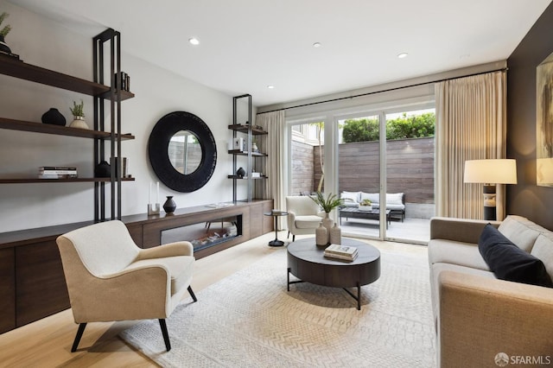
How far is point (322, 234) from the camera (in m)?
2.691
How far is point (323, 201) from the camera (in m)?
2.773
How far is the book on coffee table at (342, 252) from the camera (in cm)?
228.8
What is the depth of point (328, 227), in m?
2.785
